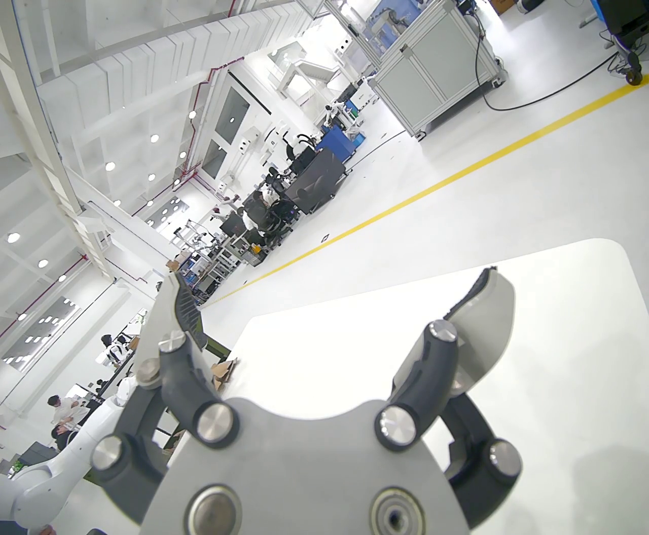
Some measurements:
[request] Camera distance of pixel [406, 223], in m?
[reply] 1.84 metres.
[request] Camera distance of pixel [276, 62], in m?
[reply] 6.25 metres.
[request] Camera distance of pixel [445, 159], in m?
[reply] 2.06 metres.
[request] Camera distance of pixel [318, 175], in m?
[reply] 3.62 metres.
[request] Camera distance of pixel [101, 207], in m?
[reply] 4.04 metres.
